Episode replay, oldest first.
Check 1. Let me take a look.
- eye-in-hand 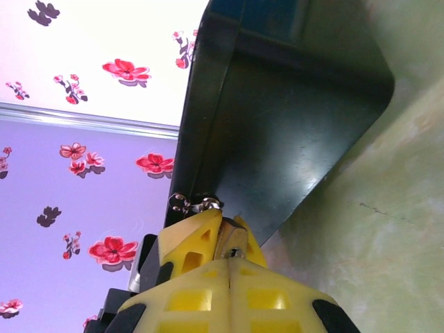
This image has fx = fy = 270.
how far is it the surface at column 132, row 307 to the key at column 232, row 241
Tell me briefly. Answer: Best guess: 7.4 centimetres.
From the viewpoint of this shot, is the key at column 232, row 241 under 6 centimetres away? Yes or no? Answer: No.
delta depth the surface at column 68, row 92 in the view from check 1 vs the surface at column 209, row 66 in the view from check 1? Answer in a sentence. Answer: My estimate is 63.6 centimetres.
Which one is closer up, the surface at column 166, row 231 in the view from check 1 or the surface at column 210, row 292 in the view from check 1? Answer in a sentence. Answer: The nearer one is the surface at column 210, row 292 in the view from check 1.
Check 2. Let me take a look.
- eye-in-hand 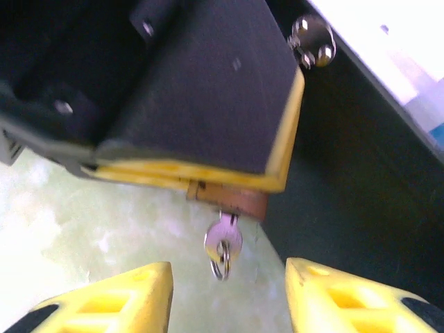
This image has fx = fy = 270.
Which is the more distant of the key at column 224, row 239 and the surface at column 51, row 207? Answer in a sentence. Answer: That's the surface at column 51, row 207.
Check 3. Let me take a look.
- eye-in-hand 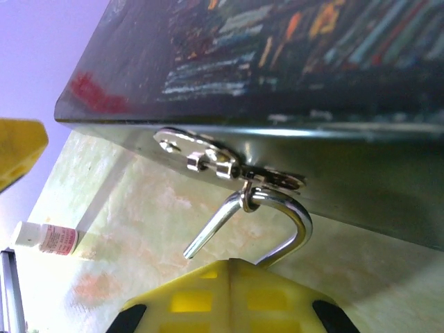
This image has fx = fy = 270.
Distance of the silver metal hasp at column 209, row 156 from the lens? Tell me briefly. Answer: 6.6 centimetres or so.
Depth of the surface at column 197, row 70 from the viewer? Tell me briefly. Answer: About 6.5 centimetres.
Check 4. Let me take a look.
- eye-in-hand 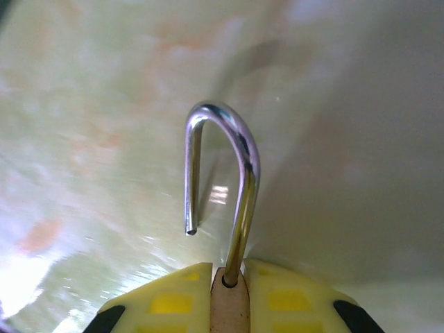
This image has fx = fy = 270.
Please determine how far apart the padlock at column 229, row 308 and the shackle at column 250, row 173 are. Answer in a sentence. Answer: The distance is about 3.7 centimetres.
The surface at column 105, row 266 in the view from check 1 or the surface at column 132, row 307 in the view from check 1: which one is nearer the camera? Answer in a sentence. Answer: I'd say the surface at column 132, row 307 in the view from check 1.
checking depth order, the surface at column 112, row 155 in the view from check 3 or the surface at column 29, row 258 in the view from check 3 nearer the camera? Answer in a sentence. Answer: The surface at column 112, row 155 in the view from check 3 is closest.
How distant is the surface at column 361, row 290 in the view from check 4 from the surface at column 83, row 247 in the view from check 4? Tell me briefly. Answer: About 13.0 centimetres.
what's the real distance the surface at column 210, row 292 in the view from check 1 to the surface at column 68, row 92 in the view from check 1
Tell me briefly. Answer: Around 83.5 centimetres.
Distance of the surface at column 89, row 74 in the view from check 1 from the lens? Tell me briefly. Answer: Estimated at 69.2 centimetres.
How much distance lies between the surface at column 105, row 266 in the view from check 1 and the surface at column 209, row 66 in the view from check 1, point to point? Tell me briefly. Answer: Best guess: 68.7 centimetres.
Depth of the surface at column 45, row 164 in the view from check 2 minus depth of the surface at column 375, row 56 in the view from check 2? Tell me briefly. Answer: -26.2 centimetres.
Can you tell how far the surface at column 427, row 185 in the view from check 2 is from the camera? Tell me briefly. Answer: Looks like 9.1 centimetres.
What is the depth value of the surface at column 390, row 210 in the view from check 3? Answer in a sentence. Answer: It's about 6.1 centimetres away.
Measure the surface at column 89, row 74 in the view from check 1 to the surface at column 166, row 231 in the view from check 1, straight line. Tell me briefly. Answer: About 68.6 centimetres apart.
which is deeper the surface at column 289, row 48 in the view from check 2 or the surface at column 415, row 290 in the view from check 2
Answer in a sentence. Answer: I'd go with the surface at column 415, row 290 in the view from check 2.
